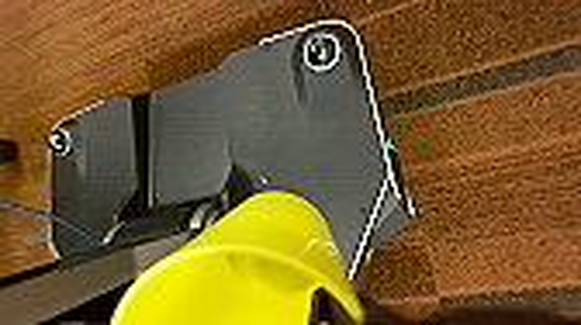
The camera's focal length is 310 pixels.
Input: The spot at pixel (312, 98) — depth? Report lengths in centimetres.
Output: I'd say 45.2 centimetres.
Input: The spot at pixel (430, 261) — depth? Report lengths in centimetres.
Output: I'd say 66.1 centimetres.
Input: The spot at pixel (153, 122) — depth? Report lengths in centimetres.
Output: I'd say 58.6 centimetres.
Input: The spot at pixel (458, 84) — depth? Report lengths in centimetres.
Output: I'd say 63.7 centimetres.
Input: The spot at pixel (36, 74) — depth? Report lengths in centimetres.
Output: I'd say 104.2 centimetres.
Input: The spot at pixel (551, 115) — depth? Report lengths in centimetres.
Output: I'd say 58.7 centimetres.
